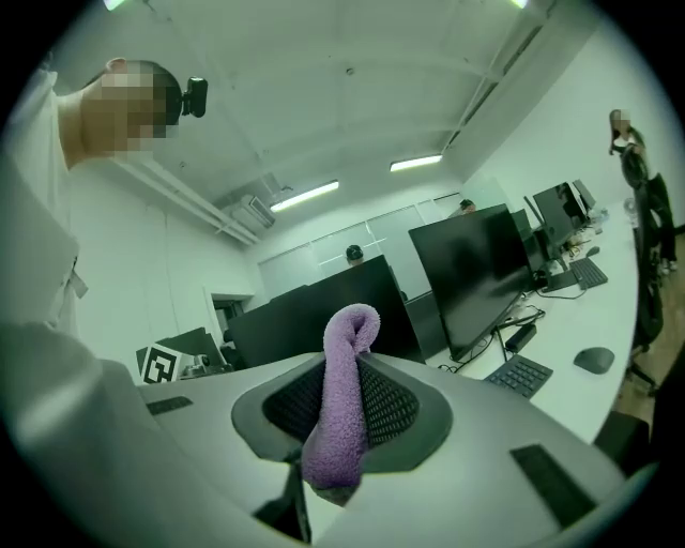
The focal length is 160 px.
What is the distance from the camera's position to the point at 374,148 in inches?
111.96

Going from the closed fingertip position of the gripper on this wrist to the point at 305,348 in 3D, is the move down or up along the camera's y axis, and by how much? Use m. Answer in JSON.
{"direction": "down", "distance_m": 0.151}

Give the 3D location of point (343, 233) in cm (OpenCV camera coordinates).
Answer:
(1.5, -79.4, 318.6)

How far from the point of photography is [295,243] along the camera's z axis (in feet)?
10.441

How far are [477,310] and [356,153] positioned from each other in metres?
3.580

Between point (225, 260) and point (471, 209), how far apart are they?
379.1 centimetres

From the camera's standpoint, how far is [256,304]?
3.010 m

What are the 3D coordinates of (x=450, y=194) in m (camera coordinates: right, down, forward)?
(2.619, -1.926, 3.277)

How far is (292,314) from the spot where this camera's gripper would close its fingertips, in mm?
349

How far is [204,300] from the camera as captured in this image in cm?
172.4

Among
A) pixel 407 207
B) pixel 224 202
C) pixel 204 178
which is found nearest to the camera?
pixel 204 178

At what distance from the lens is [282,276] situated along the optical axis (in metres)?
3.107

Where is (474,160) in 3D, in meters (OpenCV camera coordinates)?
(3.036, -2.605, 2.626)

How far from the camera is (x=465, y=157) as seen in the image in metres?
2.841

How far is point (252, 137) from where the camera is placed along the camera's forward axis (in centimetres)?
175.2

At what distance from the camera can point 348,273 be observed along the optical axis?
40.0cm

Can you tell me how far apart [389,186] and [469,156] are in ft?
7.120

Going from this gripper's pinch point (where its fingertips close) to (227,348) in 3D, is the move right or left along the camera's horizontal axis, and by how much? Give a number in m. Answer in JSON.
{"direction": "left", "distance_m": 1.414}

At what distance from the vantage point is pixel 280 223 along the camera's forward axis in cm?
325.3

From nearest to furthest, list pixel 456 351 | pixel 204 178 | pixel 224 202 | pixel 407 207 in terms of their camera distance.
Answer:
pixel 456 351 < pixel 204 178 < pixel 224 202 < pixel 407 207

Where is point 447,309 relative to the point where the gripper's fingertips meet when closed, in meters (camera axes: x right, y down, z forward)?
(0.277, 0.040, 0.260)

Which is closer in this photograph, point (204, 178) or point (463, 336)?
point (463, 336)

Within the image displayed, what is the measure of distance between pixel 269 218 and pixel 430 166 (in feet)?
13.438

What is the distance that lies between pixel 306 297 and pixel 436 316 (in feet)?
1.762

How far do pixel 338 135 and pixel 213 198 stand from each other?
8.299 ft

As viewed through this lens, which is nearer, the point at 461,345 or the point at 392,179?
the point at 461,345

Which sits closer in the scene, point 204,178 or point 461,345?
point 461,345
